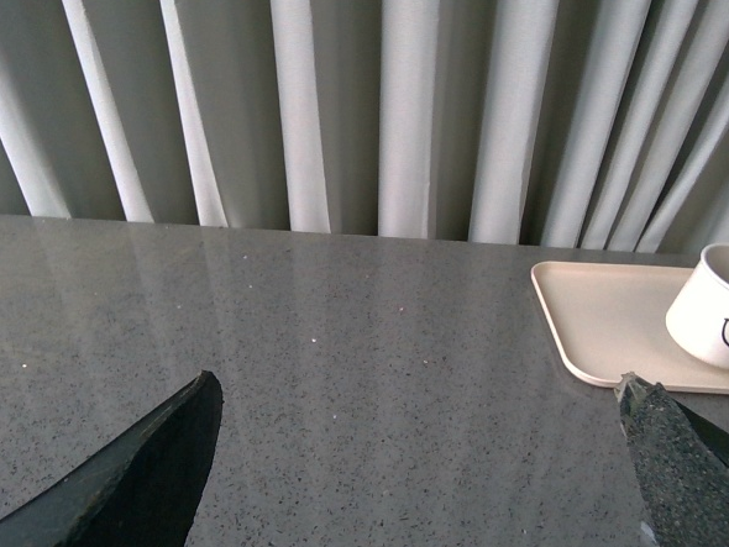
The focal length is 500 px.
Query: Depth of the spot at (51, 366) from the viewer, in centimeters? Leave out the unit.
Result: 46.6
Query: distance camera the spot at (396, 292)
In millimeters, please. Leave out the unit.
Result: 579
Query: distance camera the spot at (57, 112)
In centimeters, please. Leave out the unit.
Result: 69.1
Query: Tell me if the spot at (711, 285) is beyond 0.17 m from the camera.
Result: yes
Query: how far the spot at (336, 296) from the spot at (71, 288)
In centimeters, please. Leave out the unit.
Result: 31.8
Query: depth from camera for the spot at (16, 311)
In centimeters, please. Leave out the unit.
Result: 54.5
